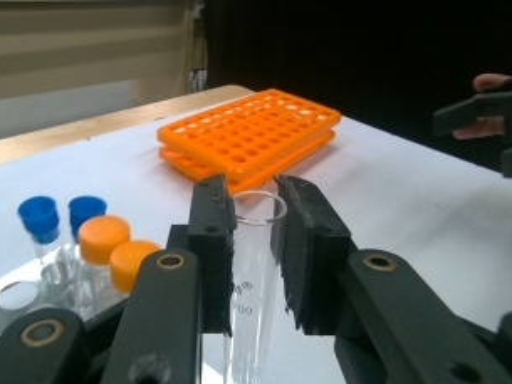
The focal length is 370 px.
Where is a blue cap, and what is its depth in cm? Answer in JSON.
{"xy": [37, 207], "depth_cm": 16.6}
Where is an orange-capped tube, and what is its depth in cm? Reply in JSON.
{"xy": [130, 255], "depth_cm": 13.5}
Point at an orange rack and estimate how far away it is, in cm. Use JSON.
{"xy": [245, 138], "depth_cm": 42.1}
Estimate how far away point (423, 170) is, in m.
0.489
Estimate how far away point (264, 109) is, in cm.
49.8
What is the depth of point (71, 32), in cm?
150.2
